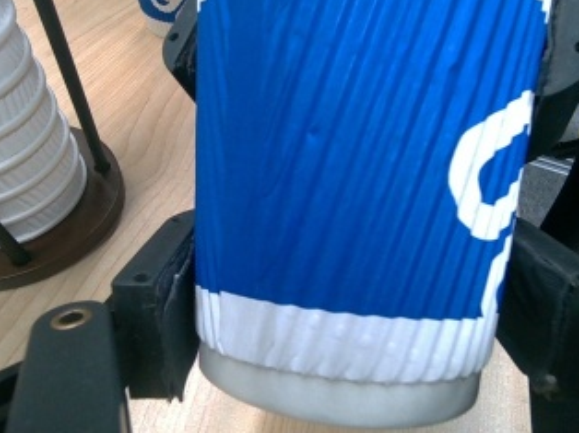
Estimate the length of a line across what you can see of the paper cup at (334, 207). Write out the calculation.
Actual size ≈ 5.1 cm
Edges: (196, 206), (513, 210)
Apparent size = √((513 - 196)² + (210 - 206)²) = 317 px
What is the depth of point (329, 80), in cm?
5.4
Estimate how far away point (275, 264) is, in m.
0.060
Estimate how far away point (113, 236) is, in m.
0.213
